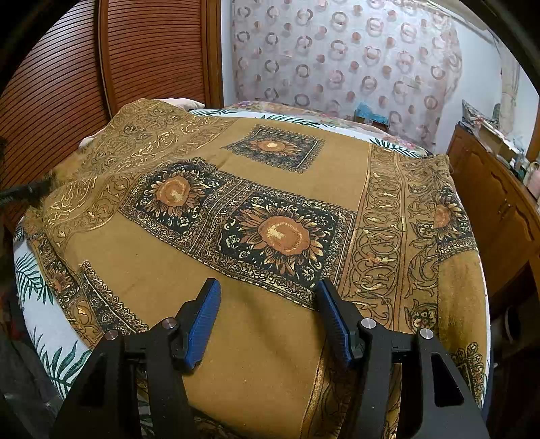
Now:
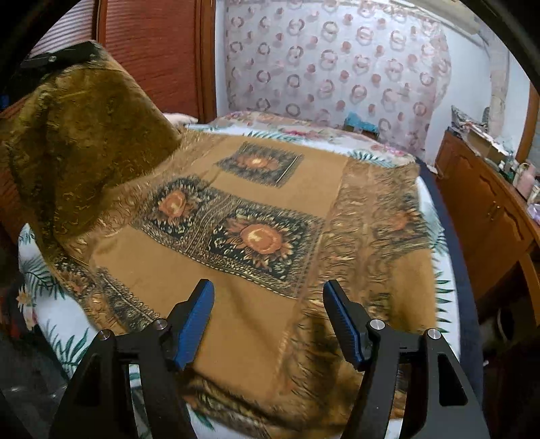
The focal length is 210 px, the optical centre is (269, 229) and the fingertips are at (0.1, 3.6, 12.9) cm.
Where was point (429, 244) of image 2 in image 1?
[474, 246]
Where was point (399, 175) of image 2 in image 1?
[430, 165]
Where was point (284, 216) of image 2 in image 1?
[309, 208]
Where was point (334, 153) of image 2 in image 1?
[356, 139]
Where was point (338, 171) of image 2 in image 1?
[363, 158]
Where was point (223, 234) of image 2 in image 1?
[237, 230]
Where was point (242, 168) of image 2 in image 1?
[256, 151]
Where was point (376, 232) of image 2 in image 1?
[416, 229]
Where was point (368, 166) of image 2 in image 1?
[394, 155]
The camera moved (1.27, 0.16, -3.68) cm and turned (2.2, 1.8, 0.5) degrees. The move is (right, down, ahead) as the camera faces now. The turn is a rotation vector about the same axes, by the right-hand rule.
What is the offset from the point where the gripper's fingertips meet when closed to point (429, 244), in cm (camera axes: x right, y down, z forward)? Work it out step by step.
Match in image 1: (474, 246)
Lens distortion: too large to triangulate
Depth by eye: about 13.5 cm
Right of the camera: about 13.1 cm
Down from the camera: about 1.2 cm
Offset = (right, down, depth) - fingertips = (13.1, 1.2, 13.5) - (0.1, 3.6, 12.9) = (13.0, -2.4, 0.6) cm
Between the fingers? no
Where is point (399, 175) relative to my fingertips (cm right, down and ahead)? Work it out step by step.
Match in image 1: (430, 165)
Lens distortion: too large to triangulate
Depth by eye: about 23.2 cm
Right of the camera: about 17.2 cm
Down from the camera: about -7.2 cm
Offset = (right, down, depth) - fingertips = (17.2, -7.2, 23.2) - (0.1, 3.6, 12.9) = (17.1, -10.8, 10.3) cm
Between the fingers? no
